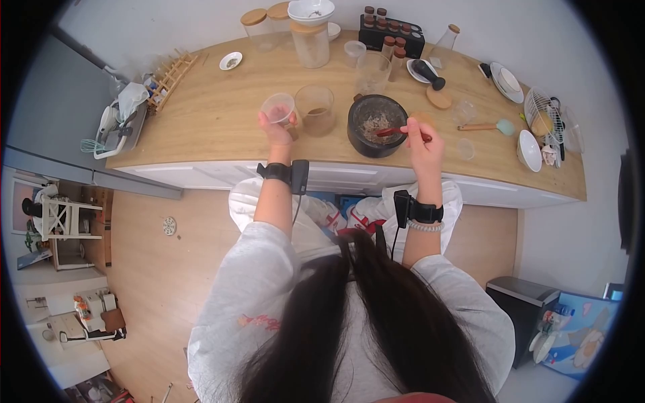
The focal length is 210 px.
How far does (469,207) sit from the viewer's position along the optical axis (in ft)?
3.827

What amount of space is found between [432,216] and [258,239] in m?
0.309

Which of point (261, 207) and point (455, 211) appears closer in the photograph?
point (261, 207)

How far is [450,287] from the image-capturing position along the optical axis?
253 millimetres

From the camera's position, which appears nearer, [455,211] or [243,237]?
[243,237]

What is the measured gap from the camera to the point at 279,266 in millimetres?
325

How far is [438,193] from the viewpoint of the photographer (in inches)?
12.47

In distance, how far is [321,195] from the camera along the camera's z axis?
1.054 meters

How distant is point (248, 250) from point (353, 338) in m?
0.228

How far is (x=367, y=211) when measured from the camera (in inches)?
31.58

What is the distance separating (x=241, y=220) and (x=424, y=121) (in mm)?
582

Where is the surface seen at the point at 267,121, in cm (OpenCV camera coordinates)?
(-9.8, -15.7, 36.9)

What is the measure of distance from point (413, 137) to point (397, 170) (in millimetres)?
328

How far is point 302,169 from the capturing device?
416mm

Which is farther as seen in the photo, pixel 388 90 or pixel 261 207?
pixel 388 90

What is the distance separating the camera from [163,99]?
56.8 centimetres

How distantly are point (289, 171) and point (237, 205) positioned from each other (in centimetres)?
23.9

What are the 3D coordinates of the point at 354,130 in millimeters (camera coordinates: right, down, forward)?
(76, -152, 411)

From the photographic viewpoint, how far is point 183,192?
1.344 meters

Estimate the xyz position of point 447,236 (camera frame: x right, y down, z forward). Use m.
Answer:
(0.360, 0.094, 0.494)

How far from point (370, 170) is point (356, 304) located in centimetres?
45.1
